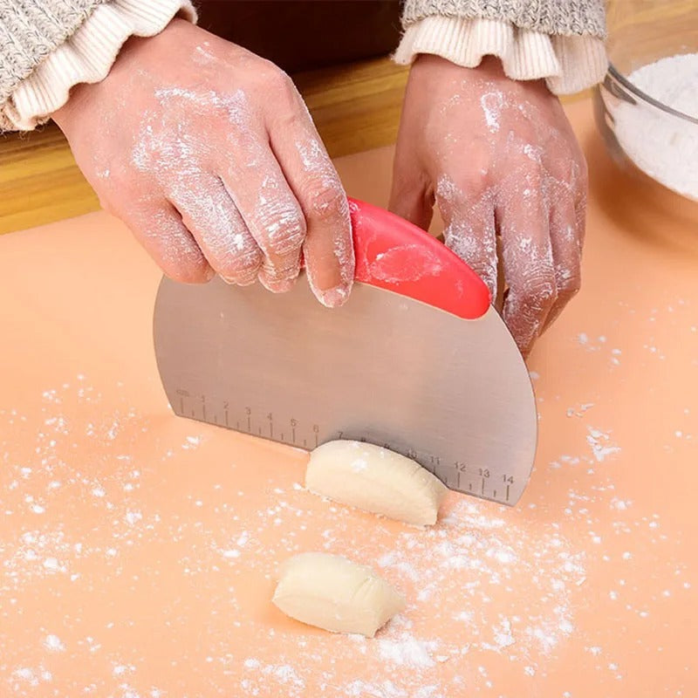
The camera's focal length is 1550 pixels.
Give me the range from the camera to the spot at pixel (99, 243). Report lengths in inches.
It's about 29.6 in away.
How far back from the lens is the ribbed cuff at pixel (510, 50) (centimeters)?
That's 65.9 cm.
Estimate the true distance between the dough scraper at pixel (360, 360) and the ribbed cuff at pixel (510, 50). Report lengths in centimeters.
Around 14.9 cm.
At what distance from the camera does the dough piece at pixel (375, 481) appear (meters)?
Maybe 0.626 m.
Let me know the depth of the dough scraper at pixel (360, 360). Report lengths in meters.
0.632 m.
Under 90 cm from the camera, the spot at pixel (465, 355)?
yes
